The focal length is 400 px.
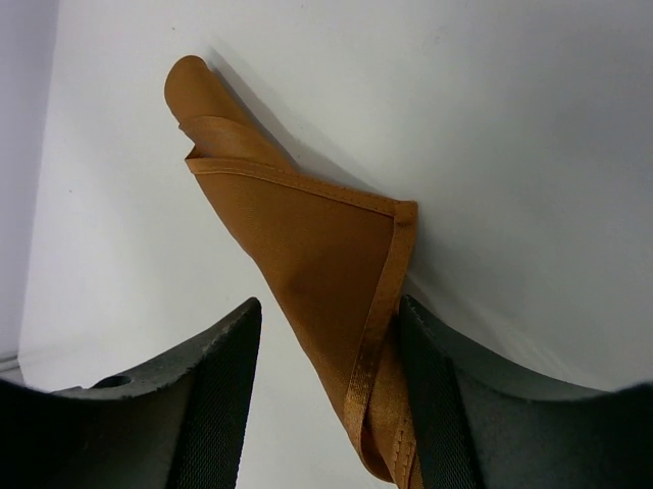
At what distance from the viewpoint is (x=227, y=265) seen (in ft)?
0.820

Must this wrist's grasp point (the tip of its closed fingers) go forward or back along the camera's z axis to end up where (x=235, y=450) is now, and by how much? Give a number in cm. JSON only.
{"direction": "back", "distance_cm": 4.3}

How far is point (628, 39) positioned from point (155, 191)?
29.0cm

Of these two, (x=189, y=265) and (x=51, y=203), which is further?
(x=51, y=203)

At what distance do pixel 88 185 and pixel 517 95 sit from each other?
411 millimetres

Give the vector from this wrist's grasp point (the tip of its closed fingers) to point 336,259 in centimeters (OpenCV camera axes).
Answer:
(0.3, -1.3, 1.2)

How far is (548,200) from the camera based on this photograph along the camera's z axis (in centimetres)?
12.6

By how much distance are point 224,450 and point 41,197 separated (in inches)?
22.67

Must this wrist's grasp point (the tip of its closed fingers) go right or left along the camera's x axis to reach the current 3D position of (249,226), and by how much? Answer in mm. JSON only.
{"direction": "left", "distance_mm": 36}

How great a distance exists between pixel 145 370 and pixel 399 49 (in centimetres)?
14.0

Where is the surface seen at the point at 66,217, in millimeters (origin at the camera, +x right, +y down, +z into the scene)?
(-309, -34, 461)

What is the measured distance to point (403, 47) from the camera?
0.501 ft

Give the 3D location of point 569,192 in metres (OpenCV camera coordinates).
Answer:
(0.073, -0.017, 0.122)

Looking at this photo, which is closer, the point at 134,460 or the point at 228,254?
the point at 134,460

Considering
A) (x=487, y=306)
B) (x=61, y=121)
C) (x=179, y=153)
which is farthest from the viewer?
(x=61, y=121)

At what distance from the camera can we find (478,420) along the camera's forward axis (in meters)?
0.064

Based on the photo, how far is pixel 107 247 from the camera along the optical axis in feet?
1.260

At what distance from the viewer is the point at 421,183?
0.155 m

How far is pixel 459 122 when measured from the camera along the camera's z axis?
0.142 metres

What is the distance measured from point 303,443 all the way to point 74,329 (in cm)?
40.7

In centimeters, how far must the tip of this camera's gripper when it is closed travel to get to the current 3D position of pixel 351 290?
1.1

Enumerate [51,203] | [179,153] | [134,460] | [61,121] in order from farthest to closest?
[51,203] > [61,121] > [179,153] > [134,460]

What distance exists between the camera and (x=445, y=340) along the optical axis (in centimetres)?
9.6

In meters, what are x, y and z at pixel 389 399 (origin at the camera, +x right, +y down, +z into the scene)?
(0.019, 0.053, 0.136)

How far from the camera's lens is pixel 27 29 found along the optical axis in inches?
16.59

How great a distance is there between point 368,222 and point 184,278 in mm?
180
